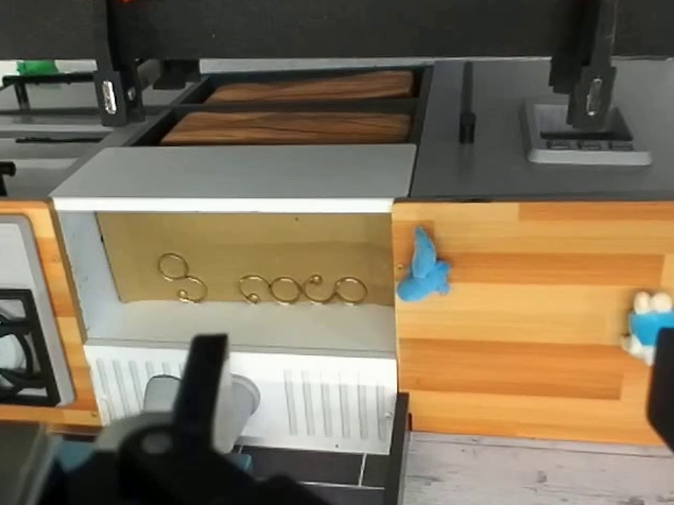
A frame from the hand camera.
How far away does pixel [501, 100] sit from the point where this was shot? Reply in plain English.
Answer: Roughly 0.934 metres.
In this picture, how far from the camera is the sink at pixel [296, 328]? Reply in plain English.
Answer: The depth is 0.842 metres.
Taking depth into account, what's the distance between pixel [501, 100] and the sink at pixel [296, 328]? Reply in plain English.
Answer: I'd say 0.367 metres.
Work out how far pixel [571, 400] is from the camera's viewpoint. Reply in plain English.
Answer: The camera is 0.751 metres from pixel [571, 400].
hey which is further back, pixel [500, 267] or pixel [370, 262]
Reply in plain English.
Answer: Pixel [370, 262] lies farther out.
